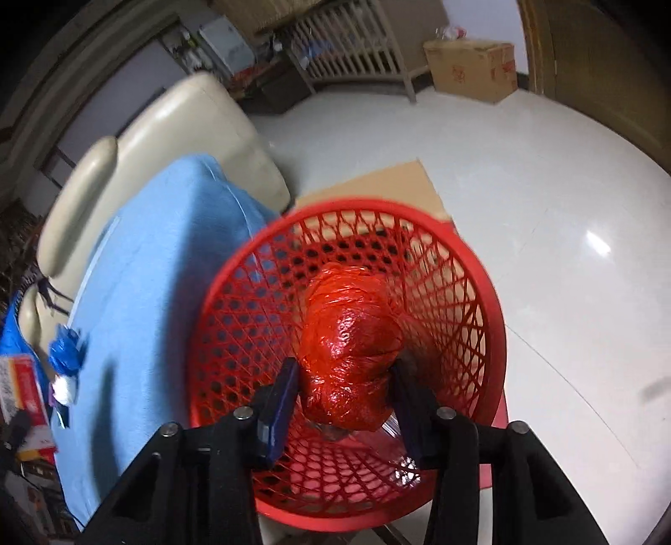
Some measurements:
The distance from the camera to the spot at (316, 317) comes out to 0.117 metres.
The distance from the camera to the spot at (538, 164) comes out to 0.748 metres.
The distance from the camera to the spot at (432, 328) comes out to 0.228 metres.
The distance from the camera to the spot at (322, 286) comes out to 0.128 metres.
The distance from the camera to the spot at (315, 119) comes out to 1.623 metres.
